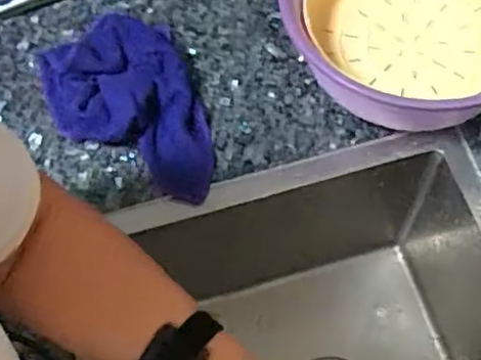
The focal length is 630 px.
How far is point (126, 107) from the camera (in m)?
0.602
